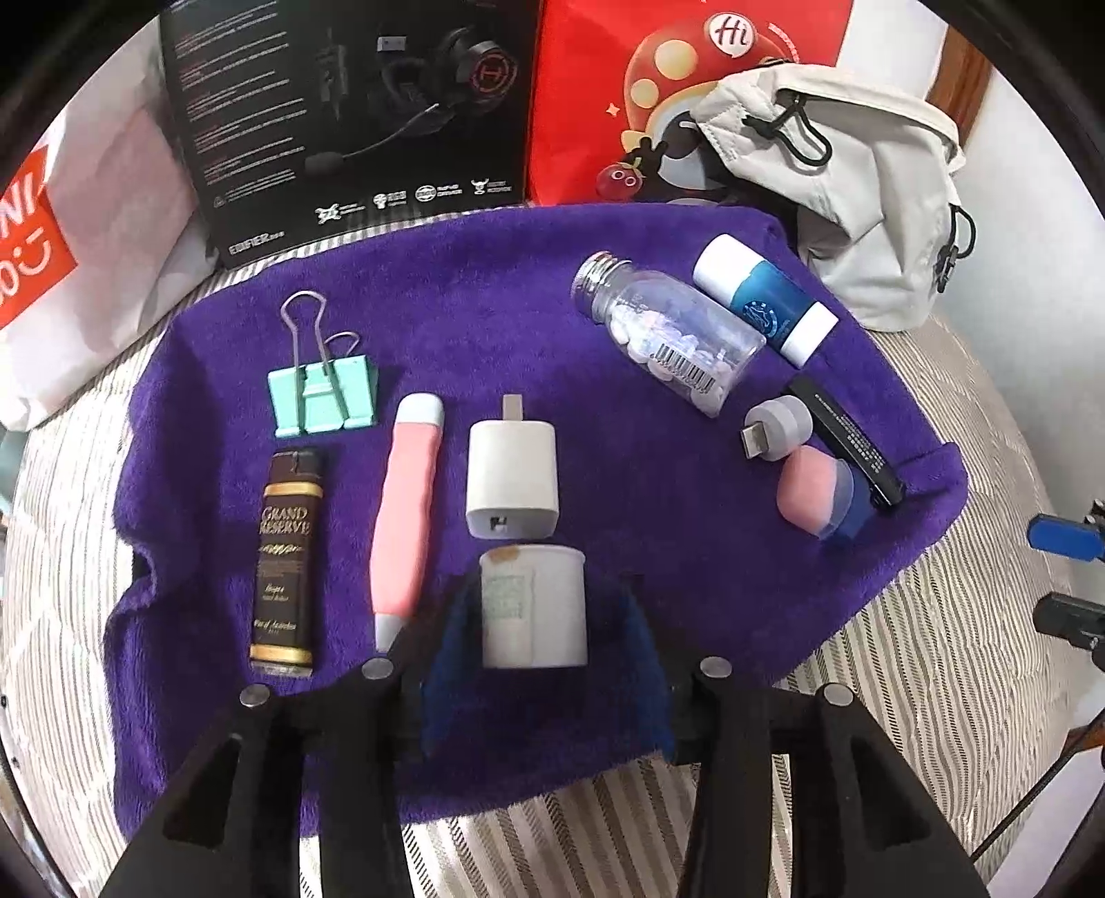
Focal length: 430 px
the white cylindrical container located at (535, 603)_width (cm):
3
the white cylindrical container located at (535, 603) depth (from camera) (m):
0.10
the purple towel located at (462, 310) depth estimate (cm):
18
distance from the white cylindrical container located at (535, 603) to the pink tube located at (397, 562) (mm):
45
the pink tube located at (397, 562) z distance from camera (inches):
5
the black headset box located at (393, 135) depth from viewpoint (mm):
171
